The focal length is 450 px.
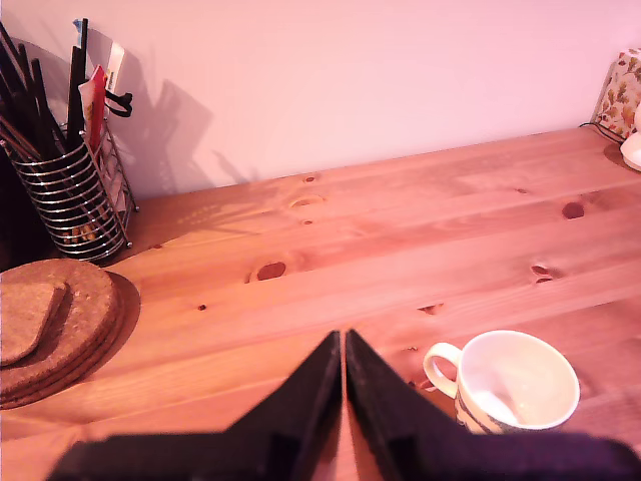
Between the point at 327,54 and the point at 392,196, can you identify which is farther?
the point at 392,196

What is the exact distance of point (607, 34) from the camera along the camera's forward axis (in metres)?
0.744

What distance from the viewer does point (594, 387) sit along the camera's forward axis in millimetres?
430

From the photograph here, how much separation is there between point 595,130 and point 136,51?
0.821 m

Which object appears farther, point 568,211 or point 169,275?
point 568,211

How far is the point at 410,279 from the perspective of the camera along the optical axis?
0.556m

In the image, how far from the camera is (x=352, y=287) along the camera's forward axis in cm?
54.6

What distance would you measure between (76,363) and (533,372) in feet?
1.371

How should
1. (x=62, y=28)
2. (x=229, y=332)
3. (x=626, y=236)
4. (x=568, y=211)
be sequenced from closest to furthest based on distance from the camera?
(x=229, y=332) → (x=62, y=28) → (x=626, y=236) → (x=568, y=211)

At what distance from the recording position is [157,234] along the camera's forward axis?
0.641m

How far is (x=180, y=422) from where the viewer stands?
408mm

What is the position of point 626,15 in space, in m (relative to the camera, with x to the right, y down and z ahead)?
(0.492, -0.372, 0.730)

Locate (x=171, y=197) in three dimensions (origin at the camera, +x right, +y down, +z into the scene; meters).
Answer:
(-0.241, -0.074, 0.720)

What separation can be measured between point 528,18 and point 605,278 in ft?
1.341

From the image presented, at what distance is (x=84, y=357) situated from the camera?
0.458 metres

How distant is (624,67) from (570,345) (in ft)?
1.815

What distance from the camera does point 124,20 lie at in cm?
54.5

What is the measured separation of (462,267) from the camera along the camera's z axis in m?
0.572

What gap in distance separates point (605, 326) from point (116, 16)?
0.659m

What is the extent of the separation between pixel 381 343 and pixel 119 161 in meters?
0.442

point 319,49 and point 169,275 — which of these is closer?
point 169,275

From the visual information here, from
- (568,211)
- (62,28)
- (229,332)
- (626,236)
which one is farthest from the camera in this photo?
(568,211)

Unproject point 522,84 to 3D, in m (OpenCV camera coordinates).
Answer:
(0.332, -0.267, 0.760)
